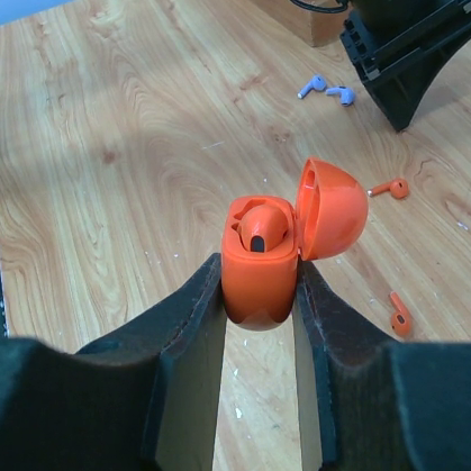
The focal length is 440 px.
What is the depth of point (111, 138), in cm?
44.7
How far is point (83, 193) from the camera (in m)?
0.41
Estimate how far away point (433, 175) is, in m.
0.38
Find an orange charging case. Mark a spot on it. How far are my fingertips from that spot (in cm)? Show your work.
Where the fingertips would meet: pixel (261, 266), depth ≈ 14.9 cm
Orange charging case: pixel (278, 245), depth ≈ 11.3 cm
Ahead = object depth - fingertip depth = 11.3 - 14.9 = -3.6 cm
Right of the fingertips ≈ 0.6 cm
Down from the fingertips ≈ -1.0 cm
Straight-line distance = √(ahead² + right² + down²) = √((-3.6)² + 0.6² + (-1.0)²) = 3.8 cm
